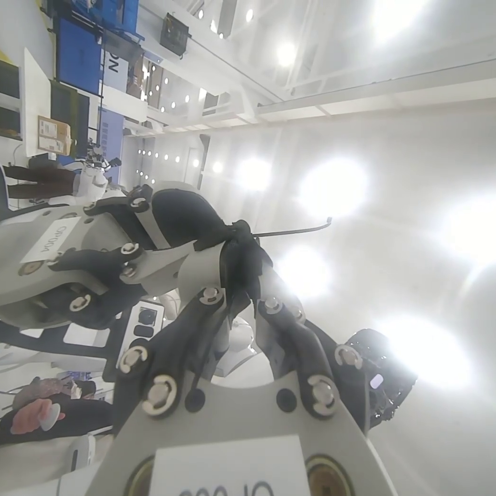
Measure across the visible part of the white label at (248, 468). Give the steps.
Real span ≈ 3.7 cm
Endpoints: (153, 468), (305, 468)
Span in the image = 305 - 153 = 152 px
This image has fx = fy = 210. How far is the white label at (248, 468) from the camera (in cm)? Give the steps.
Distance from the camera = focal length * real span / span in the image = 210 * 3.7 / 152 = 5.1 cm
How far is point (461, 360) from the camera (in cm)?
156.3
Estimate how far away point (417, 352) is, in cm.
171.5
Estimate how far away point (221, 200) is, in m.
4.701
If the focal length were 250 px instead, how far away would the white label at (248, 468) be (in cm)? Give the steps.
Distance from the camera = focal length * real span / span in the image = 250 * 3.7 / 152 = 6.1 cm
